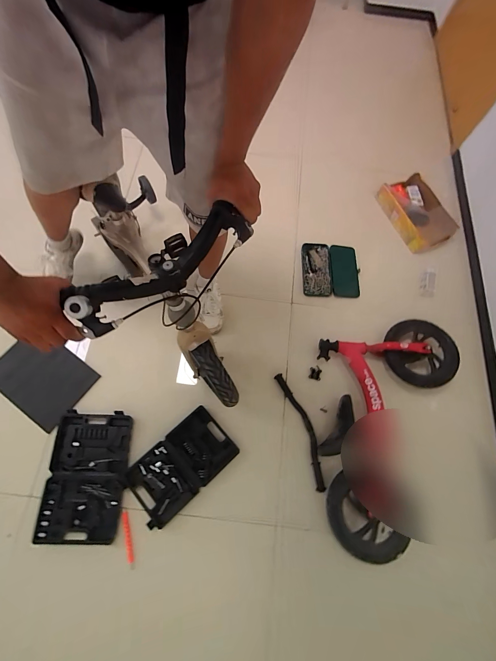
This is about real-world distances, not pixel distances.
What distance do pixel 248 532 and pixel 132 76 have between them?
3.887 feet

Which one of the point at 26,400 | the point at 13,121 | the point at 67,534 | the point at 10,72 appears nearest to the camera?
the point at 10,72

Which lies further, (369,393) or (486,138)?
(486,138)

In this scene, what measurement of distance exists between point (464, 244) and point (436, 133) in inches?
28.72

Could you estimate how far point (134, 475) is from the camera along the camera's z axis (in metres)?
0.95

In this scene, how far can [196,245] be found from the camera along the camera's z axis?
21.82 inches

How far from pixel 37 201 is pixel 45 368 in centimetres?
61.8

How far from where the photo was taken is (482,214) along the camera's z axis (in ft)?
4.09

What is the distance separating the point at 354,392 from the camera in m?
1.06

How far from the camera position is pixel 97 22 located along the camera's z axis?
0.39 meters

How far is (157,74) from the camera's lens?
0.45 m

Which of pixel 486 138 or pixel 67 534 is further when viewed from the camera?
pixel 486 138

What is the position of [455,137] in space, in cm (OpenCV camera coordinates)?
(105.9, -99.0, 147.7)

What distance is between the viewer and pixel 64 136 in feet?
1.78

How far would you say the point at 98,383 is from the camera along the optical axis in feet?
3.36

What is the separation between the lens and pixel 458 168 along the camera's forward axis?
1.41 metres

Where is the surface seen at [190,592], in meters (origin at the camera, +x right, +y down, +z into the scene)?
(-0.179, 0.817, 0.900)

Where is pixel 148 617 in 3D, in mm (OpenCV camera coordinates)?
(-306, 888, 892)

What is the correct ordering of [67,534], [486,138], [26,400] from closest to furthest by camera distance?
[67,534] < [26,400] < [486,138]

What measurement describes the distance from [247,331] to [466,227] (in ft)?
3.67

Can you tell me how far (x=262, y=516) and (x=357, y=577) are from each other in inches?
12.41

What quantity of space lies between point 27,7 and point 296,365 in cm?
103.5

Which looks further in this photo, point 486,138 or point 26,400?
point 486,138
